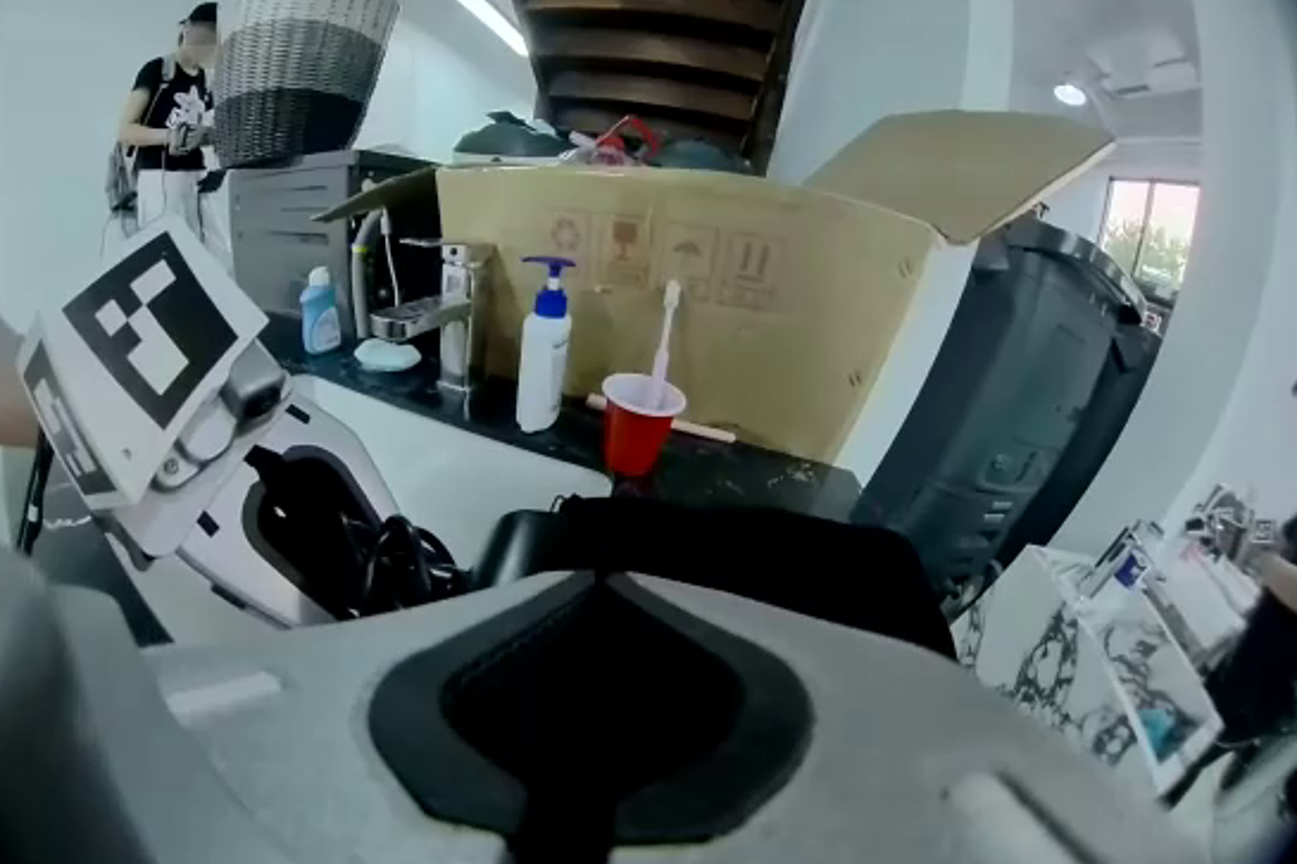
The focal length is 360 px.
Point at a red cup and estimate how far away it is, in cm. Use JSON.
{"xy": [631, 432], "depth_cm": 30.6}
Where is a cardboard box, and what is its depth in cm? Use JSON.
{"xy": [796, 279], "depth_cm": 30.2}
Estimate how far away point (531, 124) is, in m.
1.251
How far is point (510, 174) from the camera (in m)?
0.325
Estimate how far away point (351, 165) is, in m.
0.499
